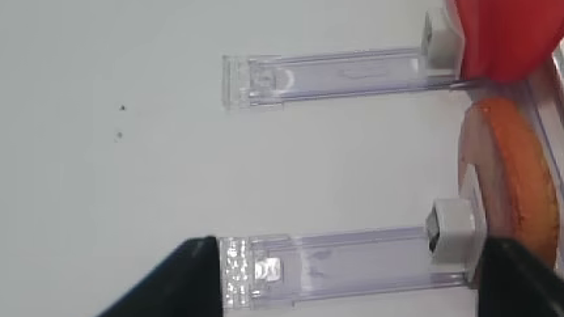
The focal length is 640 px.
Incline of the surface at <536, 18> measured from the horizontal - 33 degrees
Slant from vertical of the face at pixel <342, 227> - 90 degrees
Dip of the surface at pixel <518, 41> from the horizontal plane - 51 degrees
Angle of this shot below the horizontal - 57 degrees
